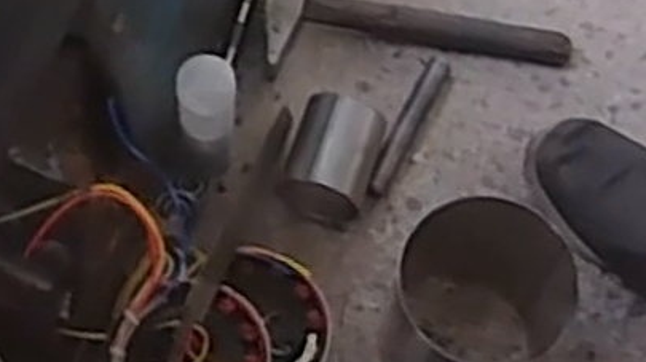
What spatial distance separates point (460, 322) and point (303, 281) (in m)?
0.14

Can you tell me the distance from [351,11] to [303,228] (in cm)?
20.7

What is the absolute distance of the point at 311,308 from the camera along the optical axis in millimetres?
835

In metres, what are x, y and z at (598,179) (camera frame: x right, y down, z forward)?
(0.223, -0.001, 0.873)

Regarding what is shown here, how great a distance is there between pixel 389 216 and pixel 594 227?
6.59 inches

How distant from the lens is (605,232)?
849 mm

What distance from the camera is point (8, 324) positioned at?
0.79m

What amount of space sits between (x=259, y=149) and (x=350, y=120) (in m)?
0.10

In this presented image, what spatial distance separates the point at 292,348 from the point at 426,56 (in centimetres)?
29.9

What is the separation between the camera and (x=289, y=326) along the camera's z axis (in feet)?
2.76

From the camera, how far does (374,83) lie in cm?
96.4

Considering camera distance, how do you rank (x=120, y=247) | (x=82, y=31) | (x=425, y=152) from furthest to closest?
(x=425, y=152) → (x=120, y=247) → (x=82, y=31)

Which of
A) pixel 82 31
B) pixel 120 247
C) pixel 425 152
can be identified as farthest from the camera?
pixel 425 152

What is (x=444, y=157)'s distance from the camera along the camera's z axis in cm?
94.0

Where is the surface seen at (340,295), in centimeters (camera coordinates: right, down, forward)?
(1.4, 9.2, 87.7)

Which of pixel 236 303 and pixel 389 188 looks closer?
pixel 236 303

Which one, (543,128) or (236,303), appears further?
(543,128)

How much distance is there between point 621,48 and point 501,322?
0.960 feet

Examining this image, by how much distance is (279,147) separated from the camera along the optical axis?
0.93 meters

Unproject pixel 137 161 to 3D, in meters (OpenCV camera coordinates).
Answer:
(-0.135, -0.014, 0.799)

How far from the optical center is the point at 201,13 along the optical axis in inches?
34.50

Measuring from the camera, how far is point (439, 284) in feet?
2.90
